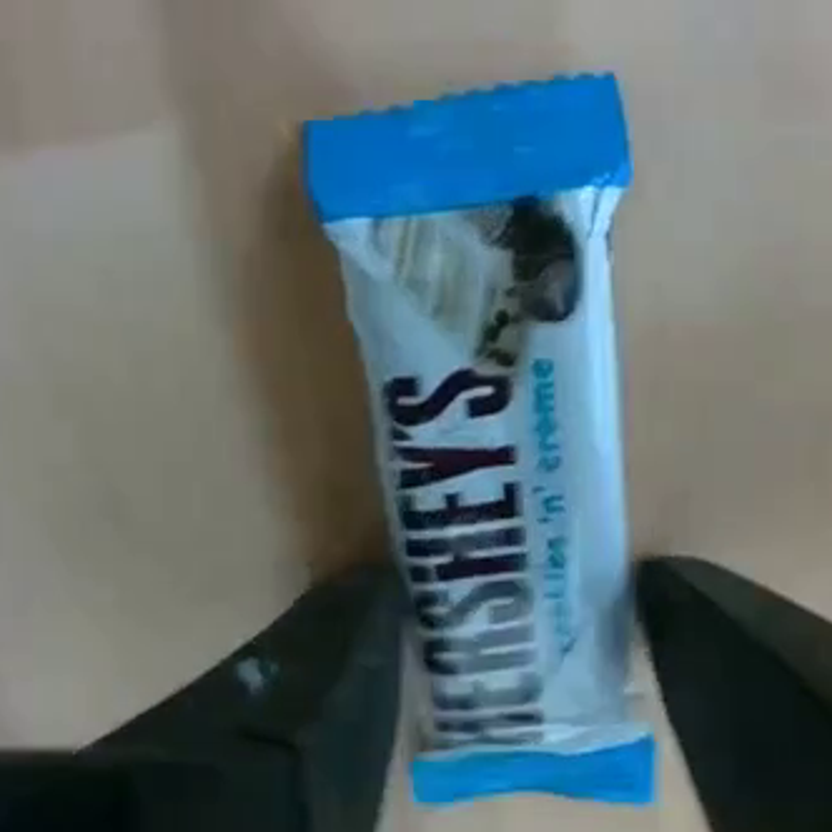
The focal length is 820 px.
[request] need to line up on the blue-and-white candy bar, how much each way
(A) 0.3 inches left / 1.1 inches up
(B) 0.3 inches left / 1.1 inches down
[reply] (A)
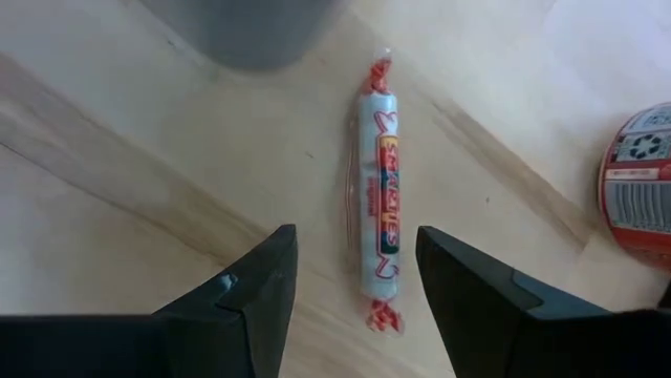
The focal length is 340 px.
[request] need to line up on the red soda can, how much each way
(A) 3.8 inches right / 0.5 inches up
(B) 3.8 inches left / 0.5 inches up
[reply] (A)
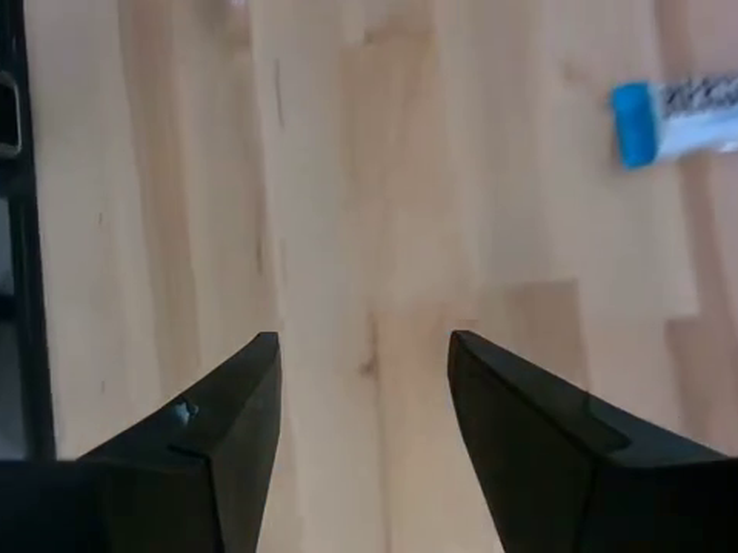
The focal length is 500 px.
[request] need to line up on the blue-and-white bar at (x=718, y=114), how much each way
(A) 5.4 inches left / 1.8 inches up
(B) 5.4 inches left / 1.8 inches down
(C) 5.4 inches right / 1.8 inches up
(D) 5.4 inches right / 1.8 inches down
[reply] (C)
